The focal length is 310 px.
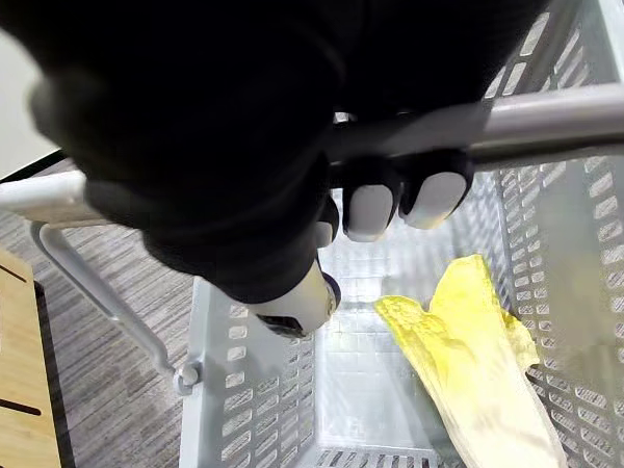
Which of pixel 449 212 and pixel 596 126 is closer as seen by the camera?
pixel 596 126

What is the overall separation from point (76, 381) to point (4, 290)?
1.024 feet

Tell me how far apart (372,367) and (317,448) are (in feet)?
0.324

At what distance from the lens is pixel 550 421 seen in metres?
0.249

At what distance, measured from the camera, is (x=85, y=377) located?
692mm

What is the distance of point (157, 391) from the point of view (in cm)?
63.7

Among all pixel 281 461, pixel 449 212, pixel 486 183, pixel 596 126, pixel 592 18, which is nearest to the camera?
pixel 596 126

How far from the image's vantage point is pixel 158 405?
61.9 cm

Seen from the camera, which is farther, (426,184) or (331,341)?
(331,341)

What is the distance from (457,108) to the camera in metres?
0.078

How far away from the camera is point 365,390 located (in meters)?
0.336

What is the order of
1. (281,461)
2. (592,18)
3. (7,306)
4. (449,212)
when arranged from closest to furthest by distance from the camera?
(449,212) < (592,18) < (281,461) < (7,306)

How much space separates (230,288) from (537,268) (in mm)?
268

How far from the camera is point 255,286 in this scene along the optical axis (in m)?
0.073

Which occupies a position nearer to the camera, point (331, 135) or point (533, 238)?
point (331, 135)

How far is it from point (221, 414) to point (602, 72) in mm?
264

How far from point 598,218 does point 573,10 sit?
105 millimetres

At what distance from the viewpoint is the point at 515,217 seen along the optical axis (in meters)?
0.290

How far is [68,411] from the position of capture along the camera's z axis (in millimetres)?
649

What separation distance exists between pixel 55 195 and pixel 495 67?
0.130 meters

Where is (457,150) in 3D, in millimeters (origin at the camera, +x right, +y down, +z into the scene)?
(37, -21, 82)

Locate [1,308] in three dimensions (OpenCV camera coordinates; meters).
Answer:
(-0.719, 0.172, 0.707)

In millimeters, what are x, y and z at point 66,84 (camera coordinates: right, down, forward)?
(-31, -19, 40)
